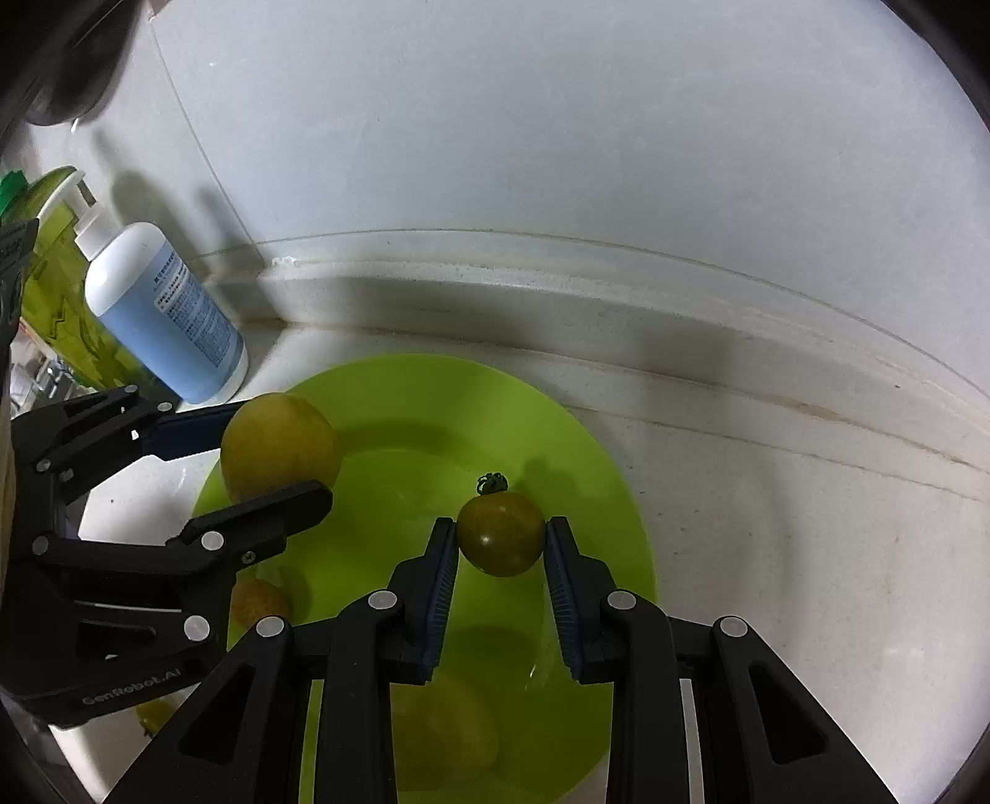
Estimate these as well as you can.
In reality, the brown round fruit at (500, 526) is three centimetres wide.
Between the green plate and the yellow-green fruit at (279, 442), the one lying at greater depth is the green plate.
Along the camera's viewing axis, the brown round fruit at (500, 526) is eleven centimetres out.
The distance separating the yellow-green fruit at (279, 442) and the green plate at (424, 425) is roughly seven centimetres.
